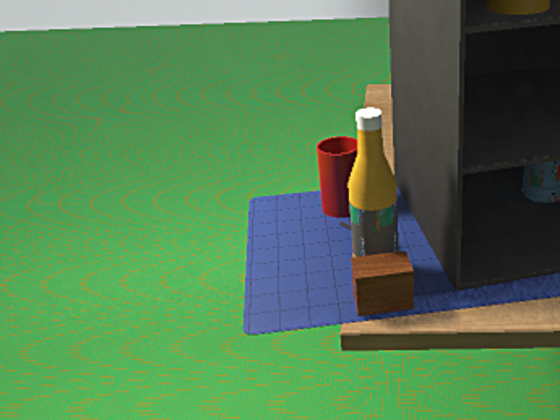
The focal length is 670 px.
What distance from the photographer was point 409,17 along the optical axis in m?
0.87

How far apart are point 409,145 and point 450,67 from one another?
25.1 centimetres

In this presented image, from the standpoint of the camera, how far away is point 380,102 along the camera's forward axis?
4.759 feet

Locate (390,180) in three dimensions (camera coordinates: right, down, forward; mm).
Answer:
(133, -35, 810)

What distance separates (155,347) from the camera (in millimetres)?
2036

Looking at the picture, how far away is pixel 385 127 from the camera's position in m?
1.33

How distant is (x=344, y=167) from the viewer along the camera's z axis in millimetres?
994

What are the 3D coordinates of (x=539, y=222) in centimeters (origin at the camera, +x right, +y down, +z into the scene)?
(37.7, 2.0, 94.7)

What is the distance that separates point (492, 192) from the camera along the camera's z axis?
1.04 meters

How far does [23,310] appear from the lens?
228.2 cm

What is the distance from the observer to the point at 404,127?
0.99 m

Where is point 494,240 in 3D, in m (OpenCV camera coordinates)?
(0.300, 0.044, 0.921)

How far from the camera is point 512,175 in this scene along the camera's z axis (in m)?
1.08
